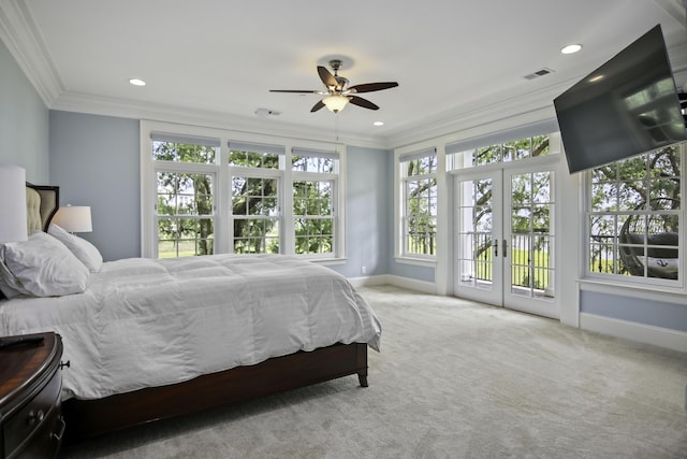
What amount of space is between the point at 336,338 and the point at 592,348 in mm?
2446

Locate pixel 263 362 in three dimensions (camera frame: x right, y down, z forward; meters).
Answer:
(-0.48, 0.80, 2.28)

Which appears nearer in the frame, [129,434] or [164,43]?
[129,434]

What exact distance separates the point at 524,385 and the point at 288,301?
5.76 ft

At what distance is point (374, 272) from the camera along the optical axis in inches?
265

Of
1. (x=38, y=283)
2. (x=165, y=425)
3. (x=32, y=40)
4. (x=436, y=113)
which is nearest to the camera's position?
(x=38, y=283)

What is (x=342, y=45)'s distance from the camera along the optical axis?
3.22 m

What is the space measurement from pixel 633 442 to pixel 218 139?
5.20m

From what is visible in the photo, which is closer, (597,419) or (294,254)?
(597,419)

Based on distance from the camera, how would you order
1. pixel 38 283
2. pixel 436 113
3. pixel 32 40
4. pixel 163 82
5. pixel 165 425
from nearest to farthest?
1. pixel 38 283
2. pixel 165 425
3. pixel 32 40
4. pixel 163 82
5. pixel 436 113

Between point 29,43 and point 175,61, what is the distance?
1.07m

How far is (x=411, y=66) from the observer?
367 cm

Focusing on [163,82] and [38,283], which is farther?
[163,82]

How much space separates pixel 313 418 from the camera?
2242mm

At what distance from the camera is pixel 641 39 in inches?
96.3

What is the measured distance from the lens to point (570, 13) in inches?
108

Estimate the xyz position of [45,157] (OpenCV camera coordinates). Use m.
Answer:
(-3.24, -0.78, 4.13)

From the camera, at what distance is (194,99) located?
4590 millimetres

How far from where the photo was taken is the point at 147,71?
3.76 metres

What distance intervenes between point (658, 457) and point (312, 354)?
1.86 meters

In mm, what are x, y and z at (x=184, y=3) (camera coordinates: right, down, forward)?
(-1090, -1541, 2602)

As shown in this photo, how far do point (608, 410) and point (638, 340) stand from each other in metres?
1.70

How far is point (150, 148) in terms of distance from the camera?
4.82 metres
